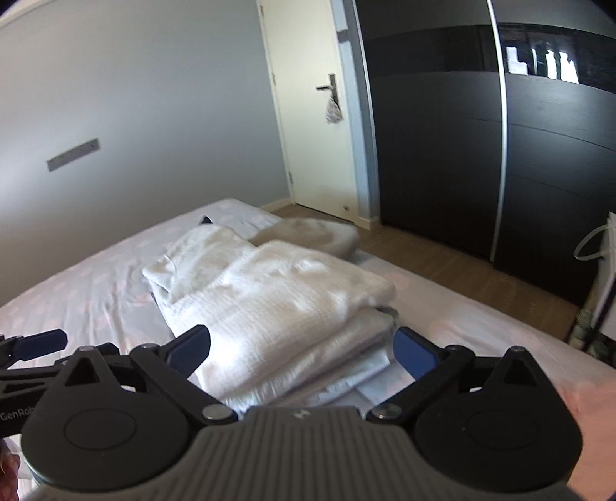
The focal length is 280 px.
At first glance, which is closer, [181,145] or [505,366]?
[505,366]

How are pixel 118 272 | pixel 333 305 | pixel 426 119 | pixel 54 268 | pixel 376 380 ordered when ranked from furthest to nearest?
pixel 54 268 → pixel 426 119 → pixel 118 272 → pixel 376 380 → pixel 333 305

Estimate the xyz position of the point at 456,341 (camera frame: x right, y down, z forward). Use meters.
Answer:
(0.295, 0.157, 0.486)

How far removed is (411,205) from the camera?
155.6cm

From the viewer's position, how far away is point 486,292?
1.133 meters

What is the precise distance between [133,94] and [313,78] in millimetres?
1232

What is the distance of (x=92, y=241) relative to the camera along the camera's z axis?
1667 mm

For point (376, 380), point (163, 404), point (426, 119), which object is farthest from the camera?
point (426, 119)

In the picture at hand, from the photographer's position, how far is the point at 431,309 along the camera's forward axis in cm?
57.8

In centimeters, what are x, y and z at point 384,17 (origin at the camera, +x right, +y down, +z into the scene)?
(42.3, -124.9, 106.4)

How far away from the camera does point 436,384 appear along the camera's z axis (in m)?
0.066

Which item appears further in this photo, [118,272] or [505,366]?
[118,272]

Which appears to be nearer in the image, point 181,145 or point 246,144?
point 181,145

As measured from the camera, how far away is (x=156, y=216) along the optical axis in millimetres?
1896

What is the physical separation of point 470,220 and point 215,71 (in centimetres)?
195.2

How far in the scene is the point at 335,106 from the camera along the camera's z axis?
157.5cm

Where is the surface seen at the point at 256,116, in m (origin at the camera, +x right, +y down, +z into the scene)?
(-0.358, -1.106, 2.041)

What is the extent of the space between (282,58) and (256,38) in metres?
0.330

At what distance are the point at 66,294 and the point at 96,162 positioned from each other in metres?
1.172

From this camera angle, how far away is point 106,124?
57.92 inches

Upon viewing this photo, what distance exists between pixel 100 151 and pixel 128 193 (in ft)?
1.242

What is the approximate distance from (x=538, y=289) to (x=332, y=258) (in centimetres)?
121.3

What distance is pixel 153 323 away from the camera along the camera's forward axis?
63.0 centimetres
